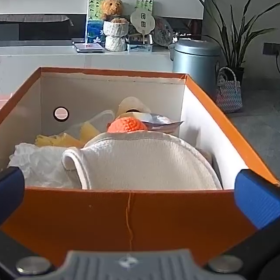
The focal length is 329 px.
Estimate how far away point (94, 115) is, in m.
0.465
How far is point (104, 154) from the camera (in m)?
0.260
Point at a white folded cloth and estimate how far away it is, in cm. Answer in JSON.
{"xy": [149, 161], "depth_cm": 28.8}
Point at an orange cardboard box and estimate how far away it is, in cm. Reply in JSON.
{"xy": [136, 218], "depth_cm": 18.0}
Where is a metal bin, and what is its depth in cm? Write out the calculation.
Pixel: (197, 61)
Opposite edges: (172, 66), (216, 71)
Size in the image = √((216 - 172)² + (71 - 66)²) = 44 px
Actual size ≈ 22.3 cm
Distance from the camera = focal length · actual size / size in the image = 329 · 22.3 / 44 = 166.7 cm
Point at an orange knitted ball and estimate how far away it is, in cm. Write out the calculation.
Pixel: (126, 124)
Opposite edges: (109, 125), (143, 122)
Size in the image = √((143 - 109)² + (125 - 122)²) = 34 px
Actual size ≈ 3.4 cm
Distance from the camera = focal length · actual size / size in the image = 329 · 3.4 / 34 = 32.9 cm
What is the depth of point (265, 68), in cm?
225.9
